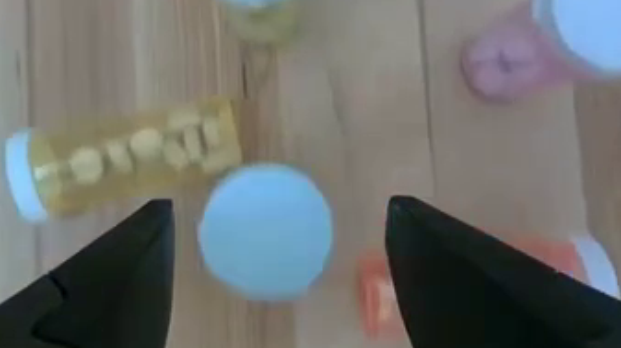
Would cropping away the right half of this picture keep the yellow bottle located at <91, 164> in view? Return JSON.
Answer:
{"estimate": "yes"}
In a 1x2 grid whose cells are indexed by increasing x, which cell contains the yellow bottle located at <91, 164>, column 0 or column 1? Return JSON.
Answer:
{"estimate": "column 0"}
